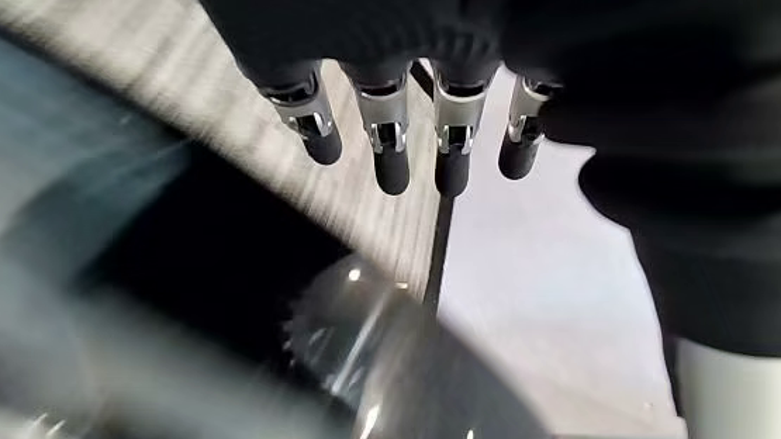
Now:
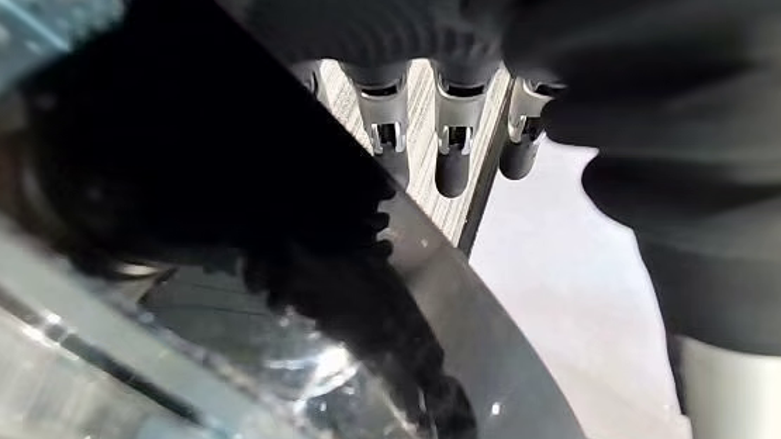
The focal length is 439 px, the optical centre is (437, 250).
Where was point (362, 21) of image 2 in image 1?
on the gripper
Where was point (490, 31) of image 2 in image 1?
on the gripper
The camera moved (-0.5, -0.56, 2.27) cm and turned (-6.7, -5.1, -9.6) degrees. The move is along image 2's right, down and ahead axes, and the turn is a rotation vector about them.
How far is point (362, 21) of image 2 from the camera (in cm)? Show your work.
Match in image 1: it moves with the camera, so can't triangulate
Depth ≈ 10.2 cm
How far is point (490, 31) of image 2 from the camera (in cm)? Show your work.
Match in image 1: it moves with the camera, so can't triangulate
Depth ≈ 8.3 cm
